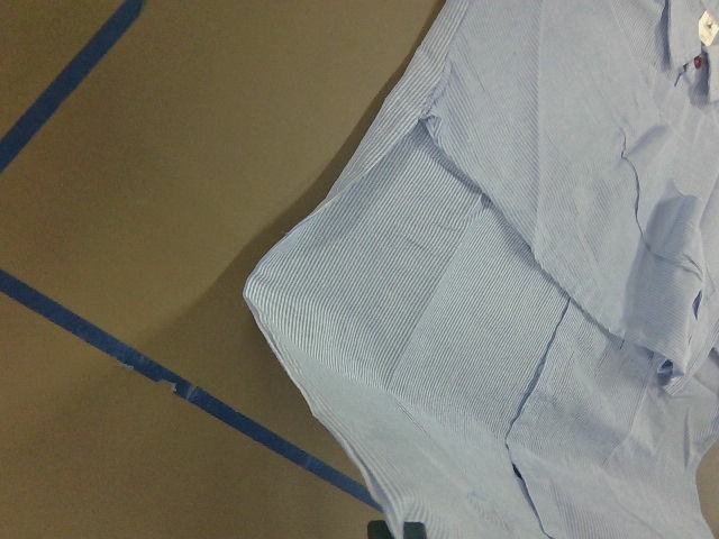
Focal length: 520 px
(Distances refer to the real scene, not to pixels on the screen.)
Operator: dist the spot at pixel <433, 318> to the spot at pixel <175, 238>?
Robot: Approx. 0.183 m.
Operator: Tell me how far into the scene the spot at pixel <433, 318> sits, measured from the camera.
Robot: Approx. 0.376 m.
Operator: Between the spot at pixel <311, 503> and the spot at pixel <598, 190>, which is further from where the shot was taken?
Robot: The spot at pixel <598, 190>.
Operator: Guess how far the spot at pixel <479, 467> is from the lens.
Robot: Approx. 0.393 m.
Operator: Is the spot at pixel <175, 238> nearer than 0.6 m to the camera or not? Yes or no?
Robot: Yes.
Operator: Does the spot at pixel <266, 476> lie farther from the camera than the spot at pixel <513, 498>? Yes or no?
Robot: No.
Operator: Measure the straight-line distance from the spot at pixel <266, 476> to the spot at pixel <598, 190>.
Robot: Approx. 0.347 m.
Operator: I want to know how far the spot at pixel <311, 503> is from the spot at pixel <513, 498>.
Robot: Approx. 0.161 m.
